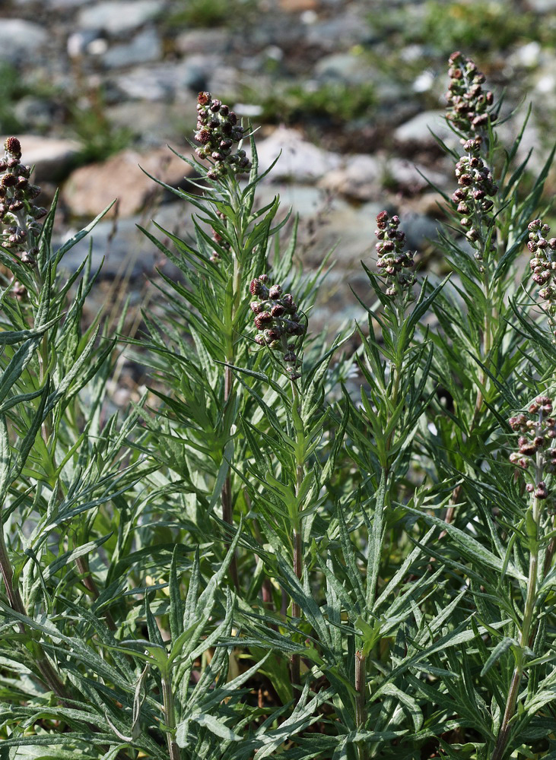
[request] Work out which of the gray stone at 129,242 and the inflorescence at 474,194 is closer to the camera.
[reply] The inflorescence
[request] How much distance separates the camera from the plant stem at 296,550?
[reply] 68 cm
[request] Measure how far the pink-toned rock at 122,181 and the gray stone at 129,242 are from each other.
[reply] 13 cm
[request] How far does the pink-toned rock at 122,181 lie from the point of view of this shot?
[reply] 140 cm
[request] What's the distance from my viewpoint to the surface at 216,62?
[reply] 183 cm
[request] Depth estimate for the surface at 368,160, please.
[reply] 147 cm
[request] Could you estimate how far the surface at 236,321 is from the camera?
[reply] 70 cm
